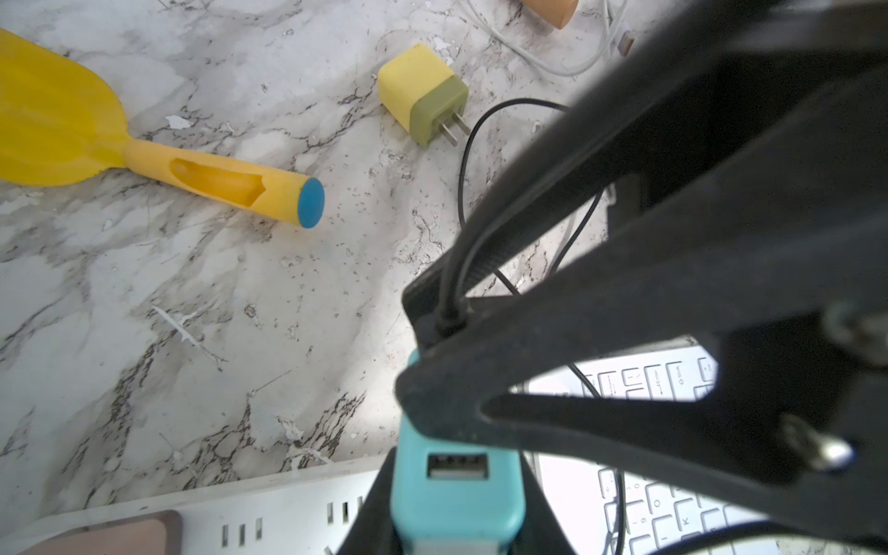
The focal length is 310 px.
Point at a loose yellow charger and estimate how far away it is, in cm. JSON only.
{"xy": [422, 91], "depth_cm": 19.3}
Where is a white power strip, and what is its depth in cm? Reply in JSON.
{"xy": [289, 508], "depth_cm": 13.9}
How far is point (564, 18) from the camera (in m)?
0.24
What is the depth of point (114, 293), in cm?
16.2
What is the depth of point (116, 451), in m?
0.15
